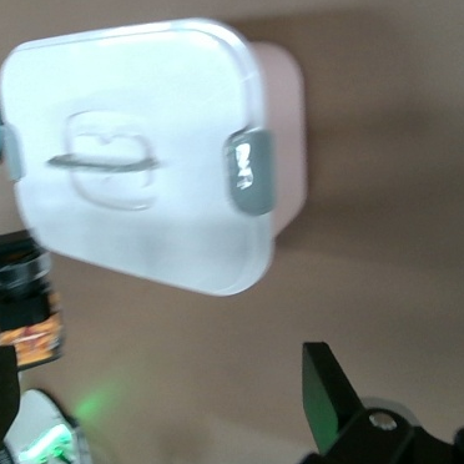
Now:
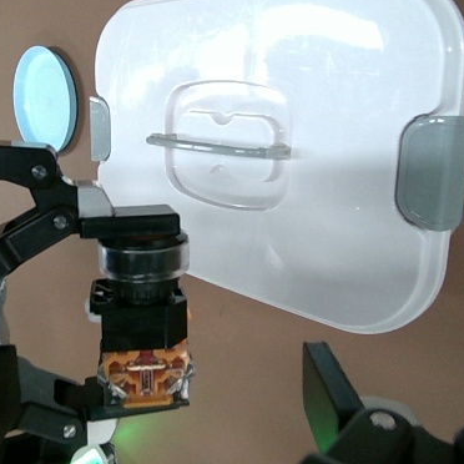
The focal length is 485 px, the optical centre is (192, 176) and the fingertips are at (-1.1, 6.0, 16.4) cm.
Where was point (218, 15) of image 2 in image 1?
[89, 58]
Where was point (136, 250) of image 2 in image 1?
[11, 265]
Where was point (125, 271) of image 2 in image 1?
[7, 279]
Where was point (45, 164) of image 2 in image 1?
out of view
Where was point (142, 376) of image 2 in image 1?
[29, 343]
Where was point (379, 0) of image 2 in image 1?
[195, 48]
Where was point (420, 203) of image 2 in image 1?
[243, 198]
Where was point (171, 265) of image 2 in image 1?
[34, 270]
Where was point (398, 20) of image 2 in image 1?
[210, 62]
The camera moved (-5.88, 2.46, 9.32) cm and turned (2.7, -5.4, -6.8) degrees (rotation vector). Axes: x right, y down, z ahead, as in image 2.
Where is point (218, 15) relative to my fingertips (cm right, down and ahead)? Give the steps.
Match in image 1: (89, 58)
Lens distortion: small
Corrected for the turn = (89, 58) rotated by (-2.7, 5.4, 6.8) degrees = (150, 75)
Disparity in x = 150 - 218 = -68 px
Pixels from centre = 150 - 192 = -42 px
Depth = (focal length × move right - pixels from centre × move ahead) / disparity = (485 × (-5.88) - (-42) × 9.32) / (-68) = (-2851.8 - (-391.44)) / (-68) = -2460.36 / (-68) = 36.2 cm
Right of the camera = (x - centre x) × depth / focal length = (218 - 192) × 36.2 / 485 = 1.9 cm
Down from the camera = (y - centre y) × depth / focal length = (15 - 176) × 36.2 / 485 = -12.0 cm
From the fingertips = (right, down, depth) - fingertips = (1.9, -12.0, 36.2) - (-1.1, 6.0, 16.4) = (3.0, -18.0, 19.8) cm
Between the fingers? no
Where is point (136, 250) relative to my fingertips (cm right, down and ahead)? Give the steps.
Match in image 1: (11, 265)
Lens distortion: small
Corrected for the turn = (11, 265) rotated by (-2.7, 5.4, 6.8) degrees = (50, 267)
Disparity in x = 50 - 136 = -86 px
Pixels from centre = 50 - 192 = -142 px
Depth = (focal length × move right - pixels from centre × move ahead) / disparity = (485 × (-5.88) - (-142) × 9.32) / (-86) = (-2851.8 - (-1323.44)) / (-86) = -1528.36 / (-86) = 17.8 cm
Right of the camera = (x - centre x) × depth / focal length = (136 - 192) × 17.8 / 485 = -2.1 cm
Down from the camera = (y - centre y) × depth / focal length = (250 - 176) × 17.8 / 485 = 2.7 cm
From the fingertips = (right, down, depth) - fingertips = (-2.1, 2.7, 17.8) - (-1.1, 6.0, 16.4) = (-1.0, -3.3, 1.4) cm
Between the fingers? no
